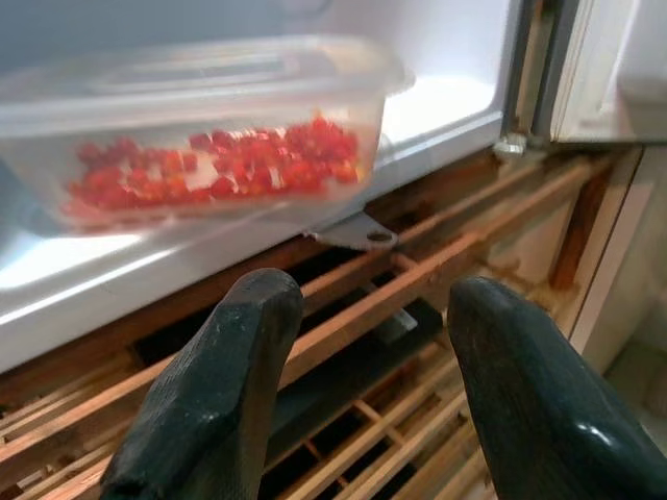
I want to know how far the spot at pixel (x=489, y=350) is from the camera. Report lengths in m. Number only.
0.080

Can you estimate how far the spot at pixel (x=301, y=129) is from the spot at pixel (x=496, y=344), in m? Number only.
0.168

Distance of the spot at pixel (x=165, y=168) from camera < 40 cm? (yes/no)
Yes

